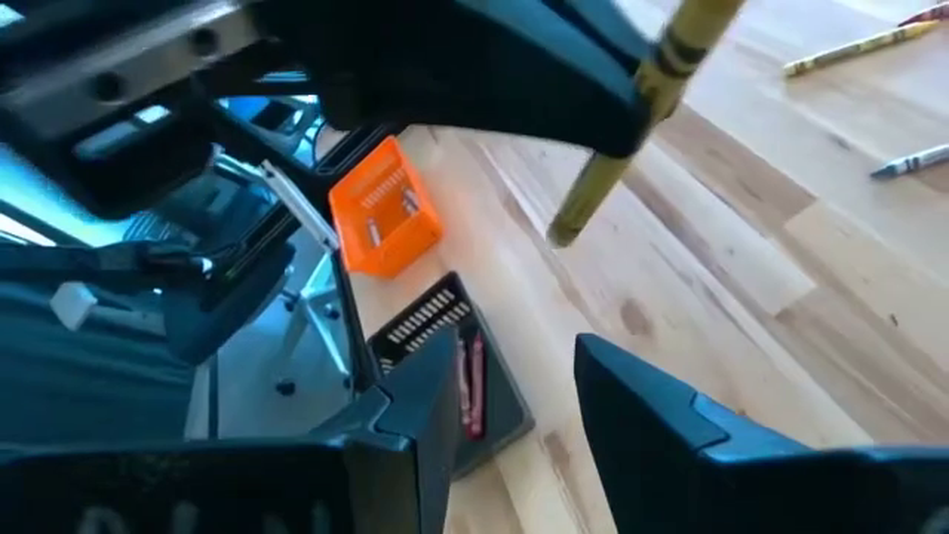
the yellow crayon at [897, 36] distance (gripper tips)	42.4 centimeters.
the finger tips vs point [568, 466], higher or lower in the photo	Higher.
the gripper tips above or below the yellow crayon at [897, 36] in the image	Below.
